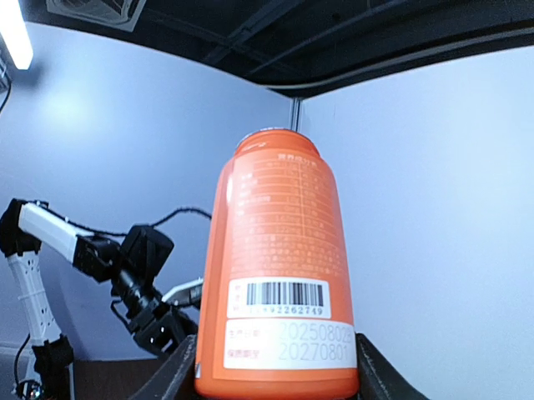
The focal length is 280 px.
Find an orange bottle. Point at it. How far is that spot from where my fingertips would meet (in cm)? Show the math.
Where the fingertips would meet: pixel (275, 349), depth ≈ 9.2 cm
Orange bottle: pixel (277, 339), depth ≈ 6.2 cm
Forward = object depth - fingertip depth = 6.2 - 9.2 = -3.0 cm
Right of the fingertips ≈ 0.0 cm
Down from the fingertips ≈ -2.1 cm
Distance = √(forward² + right² + down²) = √((-3.0)² + 0.0² + (-2.1)²) = 3.7 cm
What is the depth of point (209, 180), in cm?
87.2
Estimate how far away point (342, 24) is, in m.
2.549
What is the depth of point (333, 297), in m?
0.074
